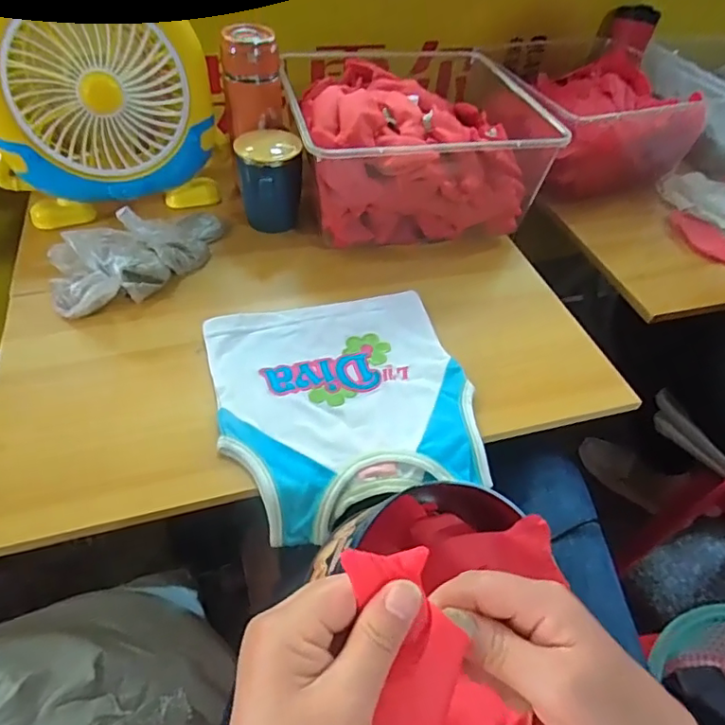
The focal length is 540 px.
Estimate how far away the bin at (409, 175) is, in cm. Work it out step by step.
Opposite edges: (299, 133), (570, 135)
True size ≈ 34.7 cm
Size in the image = sqrt((570 - 299)^2 + (135 - 133)^2) = 271 px
Depth = focal length * true size / size in the image = 540 * 34.7 / 271 = 69.1 cm
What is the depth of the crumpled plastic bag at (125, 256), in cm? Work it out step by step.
Opposite edges: (51, 295), (222, 221)
True size ≈ 21.0 cm
Size in the image = sqrt((222 - 51)^2 + (295 - 221)^2) = 186 px
Depth = focal length * true size / size in the image = 540 * 21.0 / 186 = 61.0 cm
